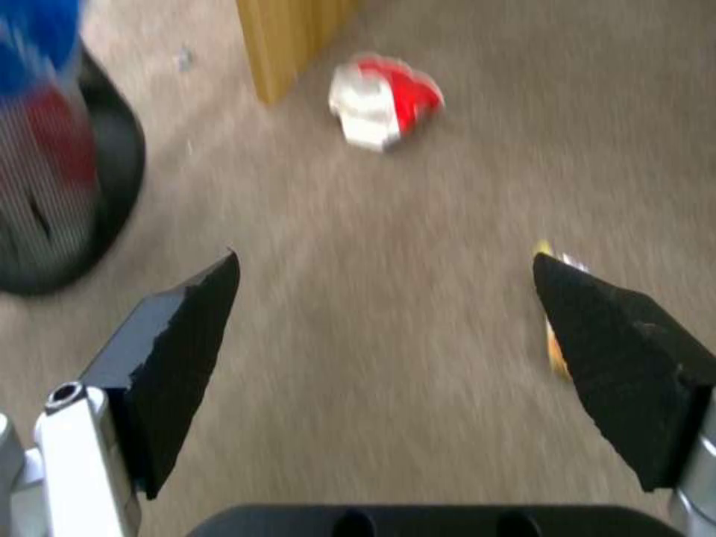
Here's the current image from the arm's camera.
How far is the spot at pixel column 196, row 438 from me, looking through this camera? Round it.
approximately 13 inches

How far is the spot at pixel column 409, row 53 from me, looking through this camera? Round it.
approximately 23 inches

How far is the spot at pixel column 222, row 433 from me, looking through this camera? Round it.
approximately 13 inches

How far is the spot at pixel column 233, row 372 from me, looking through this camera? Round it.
approximately 14 inches

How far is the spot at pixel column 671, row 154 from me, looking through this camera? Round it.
approximately 18 inches

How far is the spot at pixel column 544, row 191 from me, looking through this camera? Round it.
approximately 17 inches

